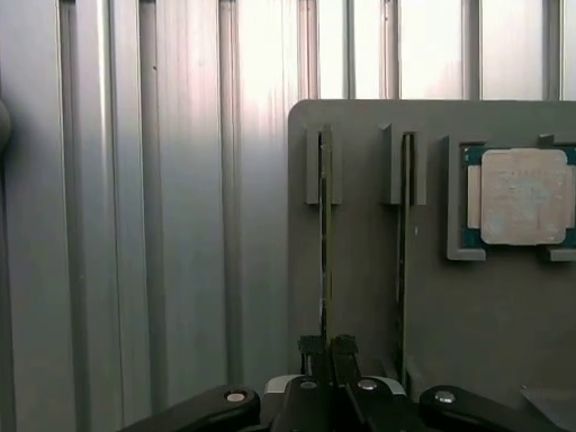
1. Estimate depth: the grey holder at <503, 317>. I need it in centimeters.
Estimated at 21.0 cm.
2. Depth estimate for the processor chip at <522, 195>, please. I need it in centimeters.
It's roughly 19.4 cm from the lens.
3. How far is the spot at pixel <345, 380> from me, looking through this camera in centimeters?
Maybe 11.2 cm.
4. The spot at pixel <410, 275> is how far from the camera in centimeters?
It's 21.1 cm away.
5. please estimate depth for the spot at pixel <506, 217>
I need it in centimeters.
Roughly 19.5 cm.
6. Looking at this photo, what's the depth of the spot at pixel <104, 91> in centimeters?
Somewhere near 22.2 cm.
